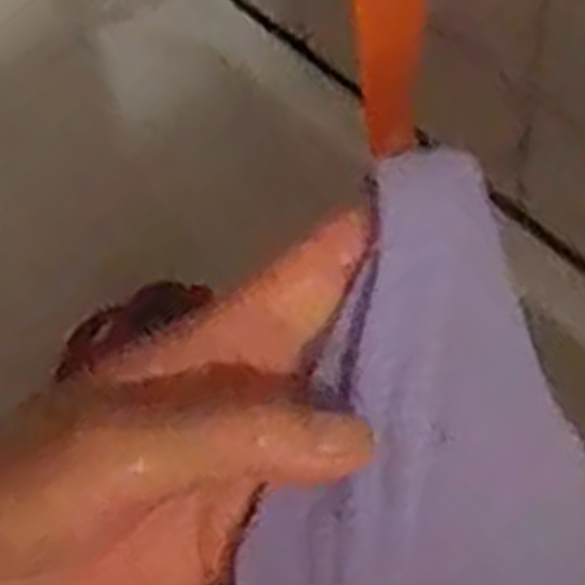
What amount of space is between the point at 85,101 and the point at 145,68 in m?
0.071

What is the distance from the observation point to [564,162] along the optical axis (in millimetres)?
1030

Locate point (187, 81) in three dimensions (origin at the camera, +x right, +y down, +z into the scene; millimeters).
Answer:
(-109, -220, 1349)

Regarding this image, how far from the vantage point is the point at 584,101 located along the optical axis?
982 millimetres

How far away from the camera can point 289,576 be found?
0.308 meters

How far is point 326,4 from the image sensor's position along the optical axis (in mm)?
1312

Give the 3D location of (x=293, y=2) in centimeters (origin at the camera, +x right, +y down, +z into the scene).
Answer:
(0.3, -29.1, 129.7)

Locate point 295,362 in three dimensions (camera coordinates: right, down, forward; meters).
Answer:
(0.001, 0.018, 0.317)

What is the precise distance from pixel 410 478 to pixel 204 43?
1075mm

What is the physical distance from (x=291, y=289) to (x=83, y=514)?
0.076 metres

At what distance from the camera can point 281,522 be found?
308 millimetres

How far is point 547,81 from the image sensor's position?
100.0 centimetres

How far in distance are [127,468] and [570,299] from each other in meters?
0.876

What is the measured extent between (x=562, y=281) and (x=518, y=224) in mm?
66

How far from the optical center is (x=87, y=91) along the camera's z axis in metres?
1.338

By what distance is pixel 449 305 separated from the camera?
1.044ft

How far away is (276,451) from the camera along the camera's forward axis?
11.04 inches
